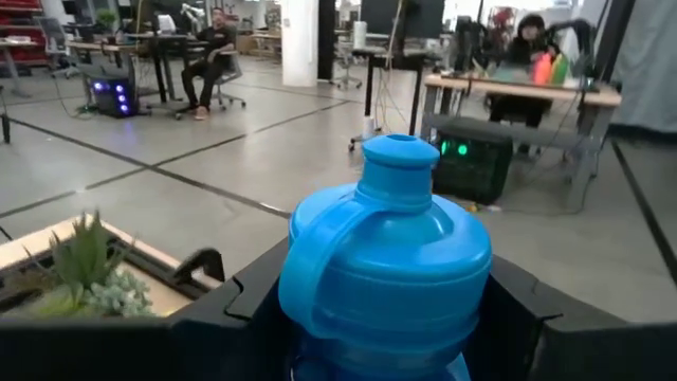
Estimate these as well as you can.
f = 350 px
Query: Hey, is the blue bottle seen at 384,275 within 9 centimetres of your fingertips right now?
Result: Yes.
